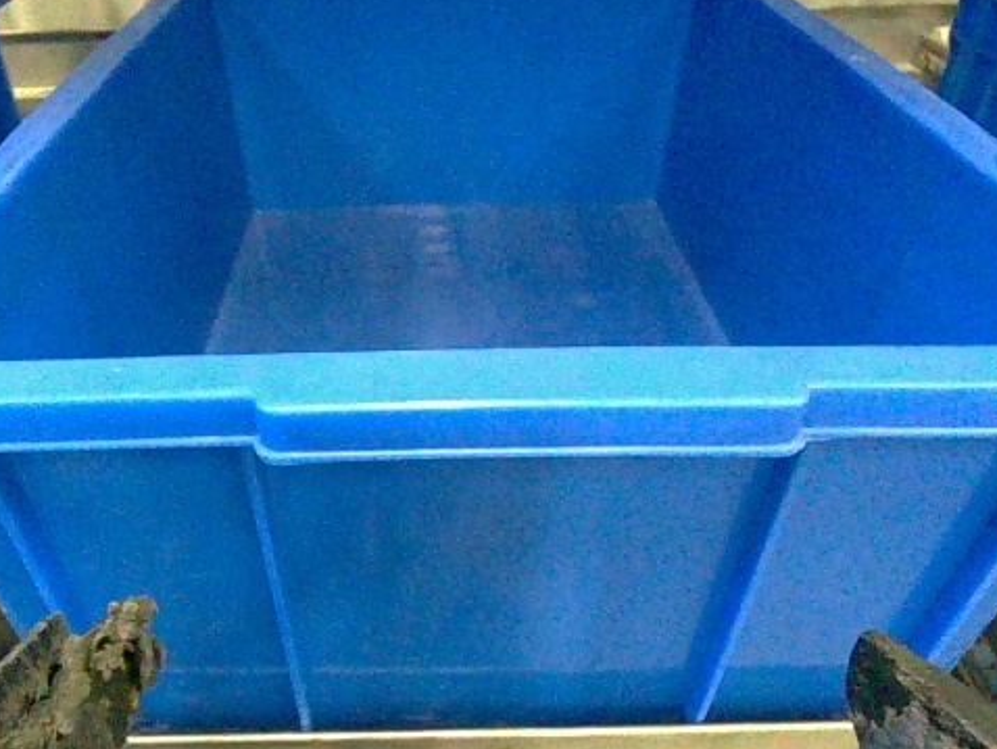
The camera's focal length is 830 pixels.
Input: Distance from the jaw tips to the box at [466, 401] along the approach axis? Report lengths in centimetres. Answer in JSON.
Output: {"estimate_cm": 8.0}
